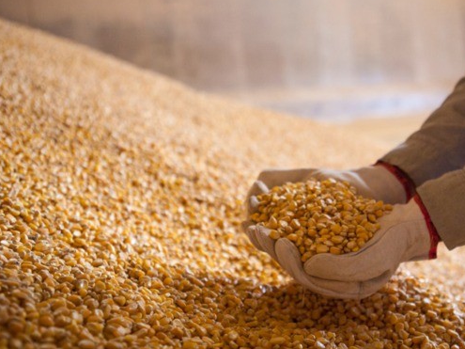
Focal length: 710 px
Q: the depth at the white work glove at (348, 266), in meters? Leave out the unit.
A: 0.787
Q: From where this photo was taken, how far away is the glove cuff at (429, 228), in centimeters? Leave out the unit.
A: 82.9
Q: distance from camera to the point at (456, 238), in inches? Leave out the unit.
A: 32.3
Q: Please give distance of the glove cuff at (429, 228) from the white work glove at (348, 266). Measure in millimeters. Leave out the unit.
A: 114
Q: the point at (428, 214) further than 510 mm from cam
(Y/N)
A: Y
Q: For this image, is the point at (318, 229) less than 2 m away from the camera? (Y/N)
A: Y
